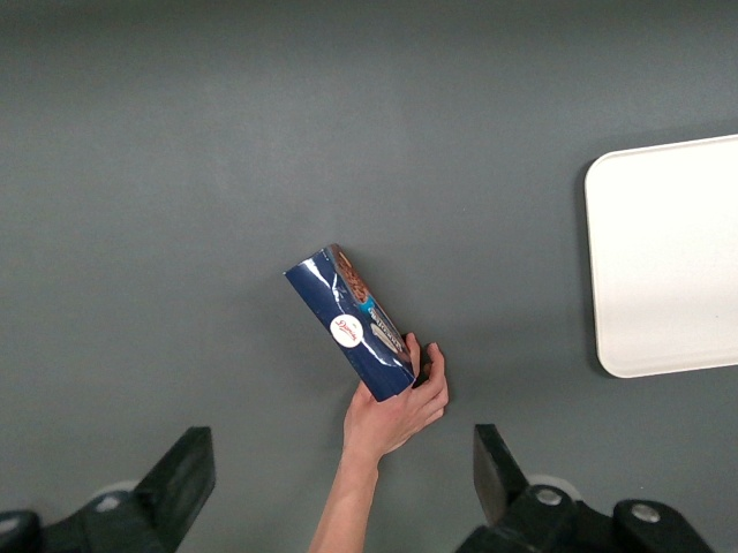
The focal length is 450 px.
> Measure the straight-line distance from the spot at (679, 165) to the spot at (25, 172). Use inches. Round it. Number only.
24
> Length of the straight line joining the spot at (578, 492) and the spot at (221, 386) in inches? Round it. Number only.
16
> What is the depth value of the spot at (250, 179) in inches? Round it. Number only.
16
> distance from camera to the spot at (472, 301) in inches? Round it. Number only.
17
